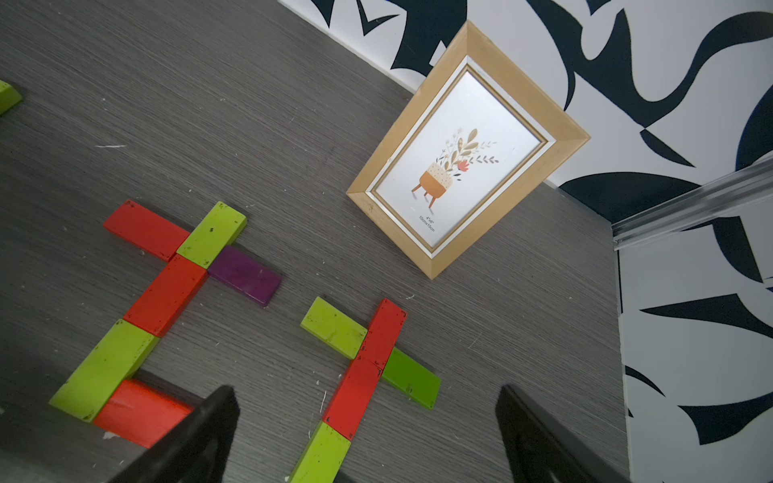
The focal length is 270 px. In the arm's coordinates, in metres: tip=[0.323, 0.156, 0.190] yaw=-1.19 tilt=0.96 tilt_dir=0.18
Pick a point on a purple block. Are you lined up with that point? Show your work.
Purple block: pixel (234, 269)
Where the gripper would land, going straight down: (317, 392)
Gap right in the image ≈ -0.087 m
Gap up in the image ≈ 0.094 m
Image right, in the arm's axes = (cos(yaw), sin(yaw)) = (cos(-1.19), sin(-1.19)) = (0.372, -0.928)
Image up, in the arm's axes = (-sin(yaw), cos(yaw)) = (0.928, 0.372)
Move = gap right × image right + gap up × image up = -0.087 × (0.372, -0.928) + 0.094 × (0.928, 0.372) = (0.055, 0.116) m
New position = tip + move = (0.323, 0.156) + (0.055, 0.116) = (0.378, 0.272) m
Length of the move = √(0.055² + 0.116²) = 0.128 m
Lined up (within 0.02 m)? 0.128 ≥ 0.02, so no
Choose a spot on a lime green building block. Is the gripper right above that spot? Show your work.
Lime green building block: pixel (318, 467)
Where the gripper would land, going straight down: (317, 392)
Gap right in the image ≈ 0.004 m
Gap up in the image ≈ -0.049 m
Image right, in the arm's axes = (cos(yaw), sin(yaw)) = (cos(-1.19), sin(-1.19)) = (0.372, -0.928)
Image up, in the arm's axes = (-sin(yaw), cos(yaw)) = (0.928, 0.372)
Move = gap right × image right + gap up × image up = 0.004 × (0.372, -0.928) + (-0.049) × (0.928, 0.372) = (-0.044, -0.022) m
New position = tip + move = (0.323, 0.156) + (-0.044, -0.022) = (0.279, 0.134) m
Length of the move = √((-0.044)² + (-0.022)²) = 0.049 m
Lined up (within 0.02 m)? 0.049 ≥ 0.02, so no
